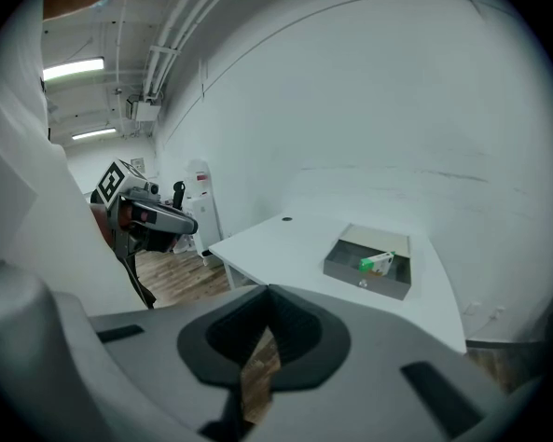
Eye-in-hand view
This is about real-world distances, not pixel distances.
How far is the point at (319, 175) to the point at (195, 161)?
approx. 143.3 cm
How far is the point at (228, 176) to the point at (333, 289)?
approx. 132.1 cm
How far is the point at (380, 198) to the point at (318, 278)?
approx. 53.1 cm
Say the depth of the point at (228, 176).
approx. 132.1 cm
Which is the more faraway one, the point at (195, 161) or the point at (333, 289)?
the point at (195, 161)
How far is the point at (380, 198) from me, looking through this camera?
approx. 61.2 cm
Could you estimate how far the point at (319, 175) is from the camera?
approx. 78.0 cm
